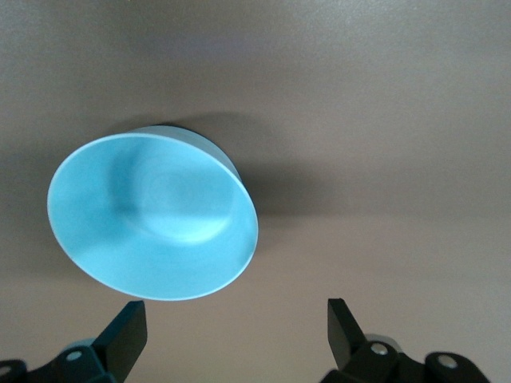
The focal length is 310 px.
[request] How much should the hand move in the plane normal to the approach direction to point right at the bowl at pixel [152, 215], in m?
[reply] Left 0.067 m and up 0.035 m
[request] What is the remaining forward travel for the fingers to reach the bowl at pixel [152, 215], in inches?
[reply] 2.8 in
